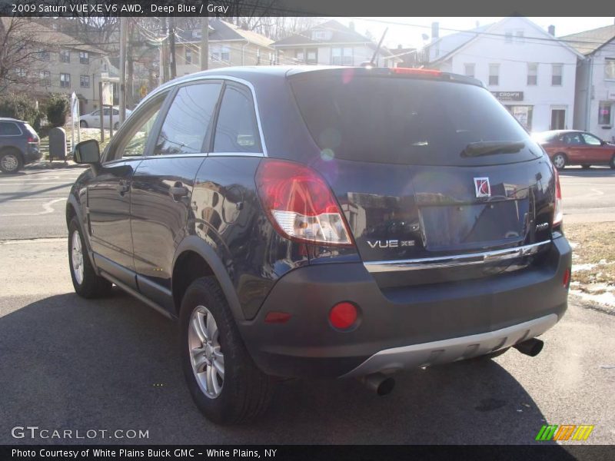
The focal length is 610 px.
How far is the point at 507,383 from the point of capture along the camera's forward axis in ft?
12.4

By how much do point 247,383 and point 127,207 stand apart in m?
1.85

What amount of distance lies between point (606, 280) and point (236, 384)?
432cm

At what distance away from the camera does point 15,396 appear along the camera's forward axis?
11.7 feet

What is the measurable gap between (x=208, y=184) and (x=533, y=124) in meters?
46.9

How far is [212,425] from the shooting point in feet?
10.5

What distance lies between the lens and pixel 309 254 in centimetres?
267

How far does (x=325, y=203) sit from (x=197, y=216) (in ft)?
2.90

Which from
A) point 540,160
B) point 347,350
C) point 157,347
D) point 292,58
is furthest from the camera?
point 292,58

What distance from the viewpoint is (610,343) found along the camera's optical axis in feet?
14.7

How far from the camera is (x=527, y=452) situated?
298cm

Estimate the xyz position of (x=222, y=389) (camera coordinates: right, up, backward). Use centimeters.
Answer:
(-42, -80, -306)

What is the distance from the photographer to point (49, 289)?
6059mm

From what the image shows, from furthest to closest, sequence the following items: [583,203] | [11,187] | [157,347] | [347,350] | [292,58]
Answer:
[292,58] > [11,187] > [583,203] > [157,347] > [347,350]

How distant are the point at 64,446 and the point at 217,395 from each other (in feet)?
2.55

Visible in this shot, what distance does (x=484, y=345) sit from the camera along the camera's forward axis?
2922 millimetres

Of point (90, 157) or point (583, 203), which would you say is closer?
point (90, 157)

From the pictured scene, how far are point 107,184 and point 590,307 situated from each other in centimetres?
417

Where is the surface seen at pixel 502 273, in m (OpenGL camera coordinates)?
(0.97, -0.22, -3.05)

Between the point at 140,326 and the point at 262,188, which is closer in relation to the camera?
the point at 262,188

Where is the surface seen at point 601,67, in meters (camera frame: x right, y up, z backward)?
(21.51, 11.95, -44.88)

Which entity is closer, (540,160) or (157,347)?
(540,160)

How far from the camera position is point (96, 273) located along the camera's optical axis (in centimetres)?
529
